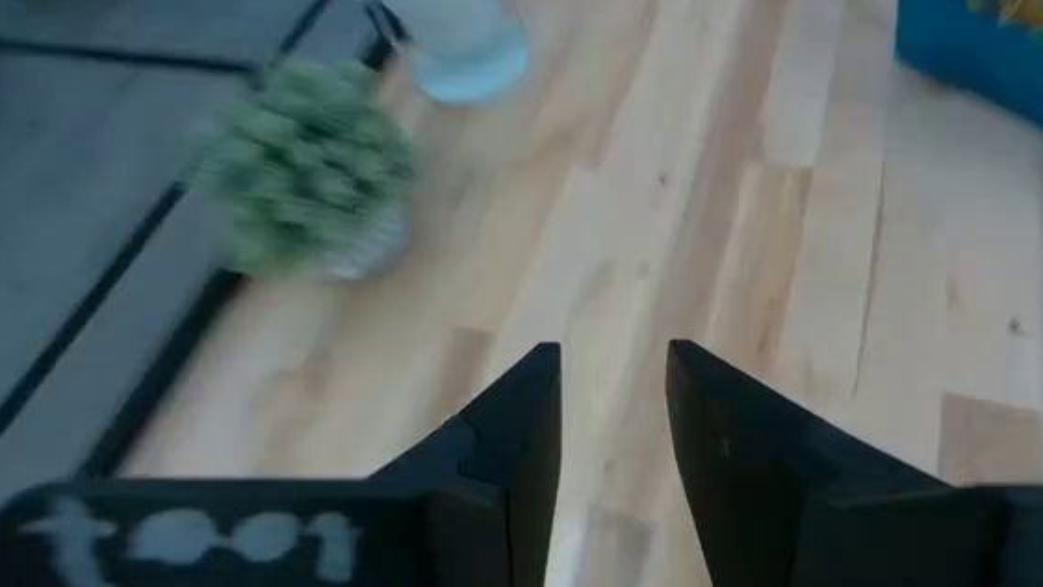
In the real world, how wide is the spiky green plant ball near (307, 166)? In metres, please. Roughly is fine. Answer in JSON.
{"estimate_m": 0.11}
